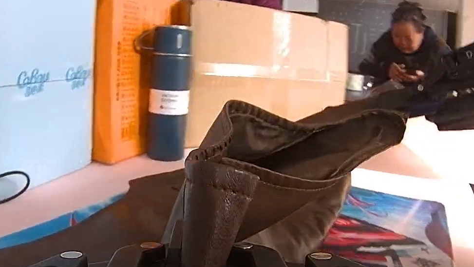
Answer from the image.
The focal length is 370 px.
gripper aperture needed for the blue vacuum bottle? 65 mm.
Tell me the actual length of the blue vacuum bottle. 222 mm.
Based on this photo, what's the distance between the orange box @ 129,10 and the blue vacuum bottle @ 170,71? 120 mm.
Tell me the distance between the camera and the blue vacuum bottle. 577 mm.
The cardboard box @ 284,63 — depth? 742 mm.
